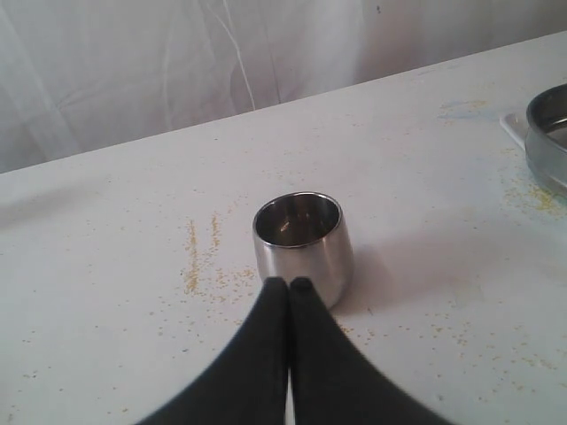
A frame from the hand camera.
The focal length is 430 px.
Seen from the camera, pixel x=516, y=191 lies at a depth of 41.3 cm.
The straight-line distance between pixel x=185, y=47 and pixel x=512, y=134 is 50.9 cm.
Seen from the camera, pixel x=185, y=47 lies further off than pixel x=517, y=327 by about 43.2 cm.
